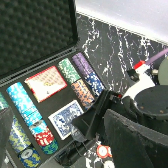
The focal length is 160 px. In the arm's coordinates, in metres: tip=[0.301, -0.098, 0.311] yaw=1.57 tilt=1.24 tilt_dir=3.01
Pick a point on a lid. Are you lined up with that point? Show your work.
Lid: pixel (1, 38)
Going straight down, the gripper lands at: (18, 133)
Offset right in the picture ≈ -0.062 m
Offset up in the picture ≈ 0.206 m
Picture right, in the arm's axes = (cos(yaw), sin(yaw)) = (cos(1.57), sin(1.57)) = (0.001, 1.000)
Picture up, in the arm's axes = (-sin(yaw), cos(yaw)) = (-1.000, 0.001)
Move = offset right · picture right + offset up · picture up = -0.062 · (0.001, 1.000) + 0.206 · (-1.000, 0.001) = (-0.206, -0.062) m
New position = tip + move = (0.301, -0.098) + (-0.206, -0.062) = (0.095, -0.160) m
Distance to move = √((-0.206)² + (-0.062)²) = 0.215 m
Lined up (within 0.02 m)? 0.215 ≥ 0.02, so no
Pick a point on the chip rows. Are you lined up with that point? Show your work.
Chip rows: pixel (83, 93)
Going straight down, the gripper lands at: (18, 133)
Offset right in the picture ≈ 0.160 m
Offset up in the picture ≈ 0.111 m
Picture right, in the arm's axes = (cos(yaw), sin(yaw)) = (cos(1.57), sin(1.57)) = (0.001, 1.000)
Picture up, in the arm's axes = (-sin(yaw), cos(yaw)) = (-1.000, 0.001)
Move = offset right · picture right + offset up · picture up = 0.160 · (0.001, 1.000) + 0.111 · (-1.000, 0.001) = (-0.111, 0.160) m
New position = tip + move = (0.301, -0.098) + (-0.111, 0.160) = (0.190, 0.062) m
Distance to move = √((-0.111)² + 0.160²) = 0.195 m
Lined up (within 0.02 m)? 0.195 ≥ 0.02, so no
